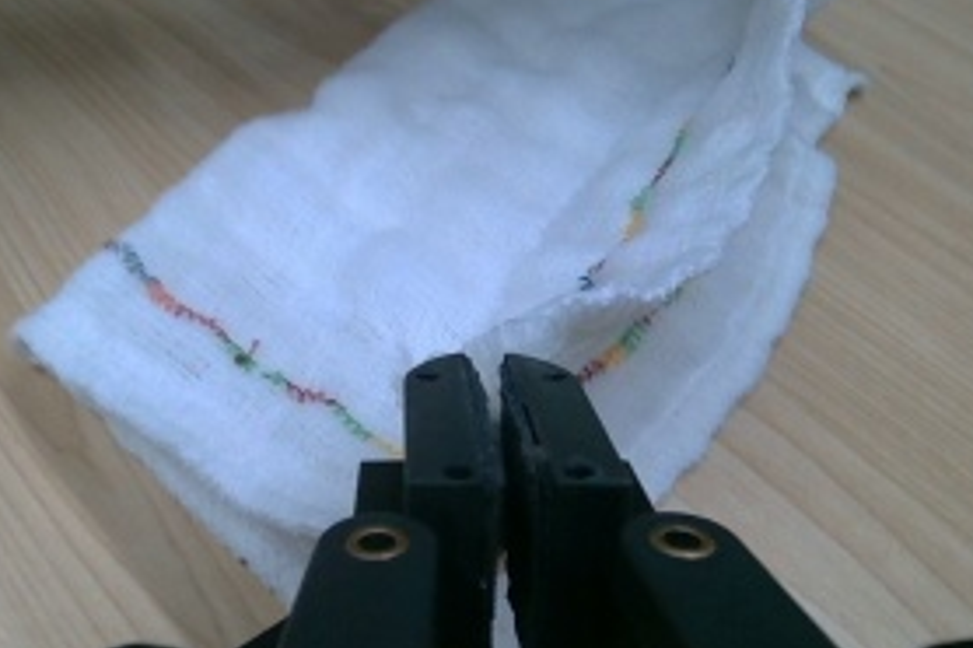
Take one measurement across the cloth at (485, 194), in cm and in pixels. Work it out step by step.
Actual size ≈ 14.0 cm
Edges: (364, 54), (703, 446)
Apparent size = √((703 - 364)² + (446 - 54)²) = 518 px
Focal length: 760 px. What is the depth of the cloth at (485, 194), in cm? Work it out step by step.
Distance from the camera = focal length · actual size / apparent size = 760 · 14.0 / 518 = 20.5 cm
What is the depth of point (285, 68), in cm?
23.6
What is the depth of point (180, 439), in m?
0.150
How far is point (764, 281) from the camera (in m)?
0.202
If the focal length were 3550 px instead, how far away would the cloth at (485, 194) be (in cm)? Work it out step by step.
Distance from the camera = focal length · actual size / apparent size = 3550 · 14.0 / 518 = 95.9 cm
